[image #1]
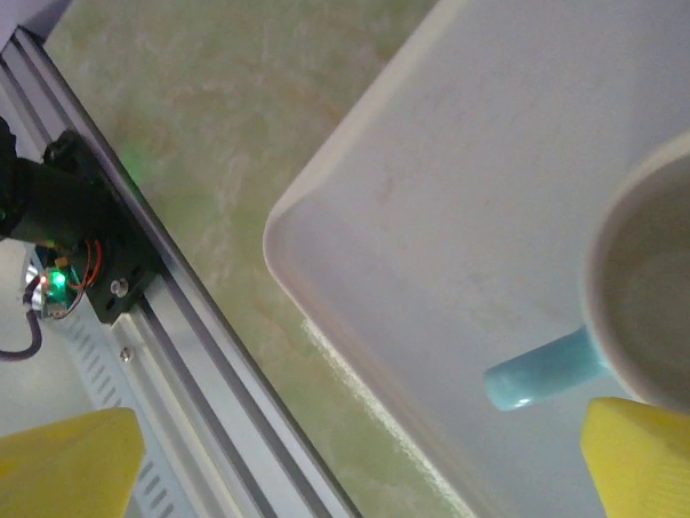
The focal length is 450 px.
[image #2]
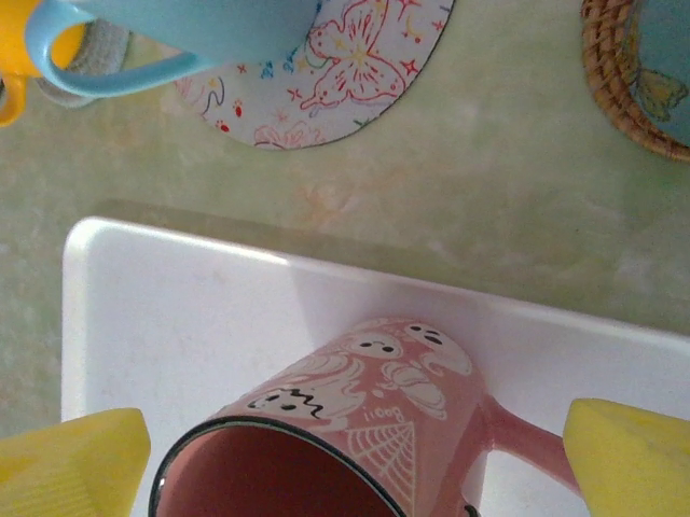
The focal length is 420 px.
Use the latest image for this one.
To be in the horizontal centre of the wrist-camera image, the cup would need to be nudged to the right.
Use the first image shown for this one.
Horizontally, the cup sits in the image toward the right.
